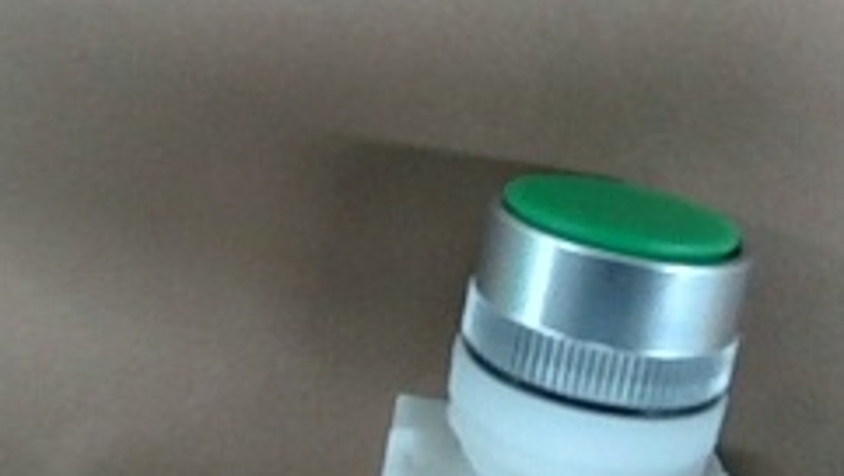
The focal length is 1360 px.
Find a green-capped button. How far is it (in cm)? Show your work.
Position in the image: (597, 211)
Opposite edges: (506, 189), (740, 248)
Span in pixels = sqrt((740 - 506)^2 + (248 - 189)^2) = 241 px
True span ≈ 2.4 cm
Depth = focal length * true span / span in pixels = 1360 * 2.4 / 241 = 13.5 cm
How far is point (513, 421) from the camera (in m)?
0.13
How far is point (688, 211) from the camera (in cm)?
14.3
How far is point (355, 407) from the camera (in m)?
0.15
